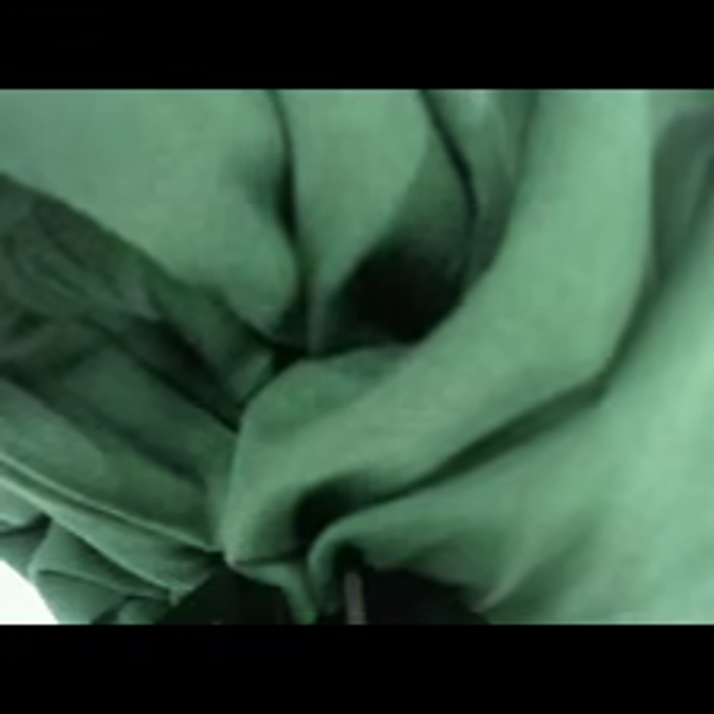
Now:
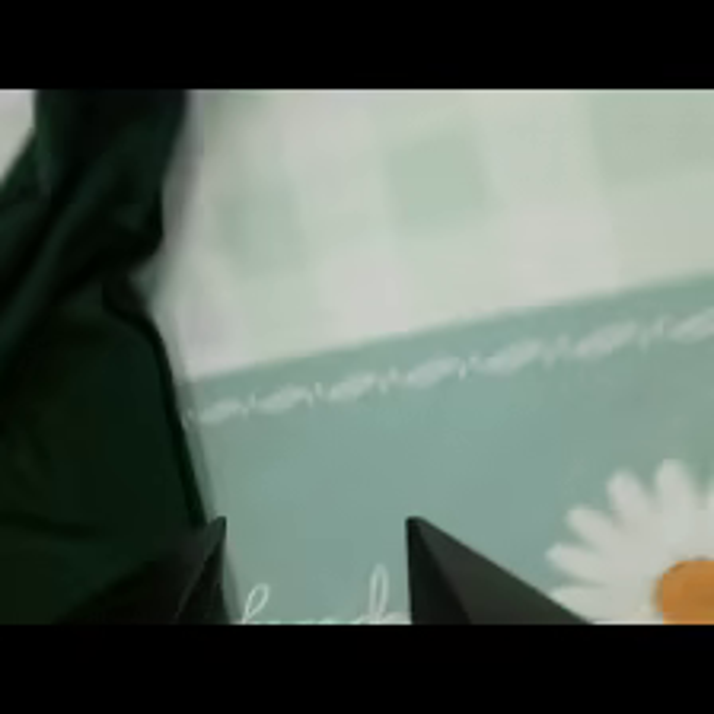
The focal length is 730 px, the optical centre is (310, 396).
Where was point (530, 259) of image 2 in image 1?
out of view
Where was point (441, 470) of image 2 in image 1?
out of view
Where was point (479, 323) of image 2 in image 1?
out of view
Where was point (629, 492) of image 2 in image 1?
out of view
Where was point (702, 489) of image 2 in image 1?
out of view
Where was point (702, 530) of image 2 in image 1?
out of view
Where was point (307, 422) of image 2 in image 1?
out of view
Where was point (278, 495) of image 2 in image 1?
out of view
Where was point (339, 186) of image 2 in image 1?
out of view
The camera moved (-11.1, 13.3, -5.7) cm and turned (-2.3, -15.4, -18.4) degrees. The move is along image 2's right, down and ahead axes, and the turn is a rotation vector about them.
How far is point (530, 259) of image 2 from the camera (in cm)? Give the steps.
In image 1: out of view, so can't triangulate
Estimated depth ≈ 29.4 cm
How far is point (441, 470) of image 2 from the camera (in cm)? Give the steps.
In image 1: out of view, so can't triangulate
Estimated depth ≈ 32.4 cm
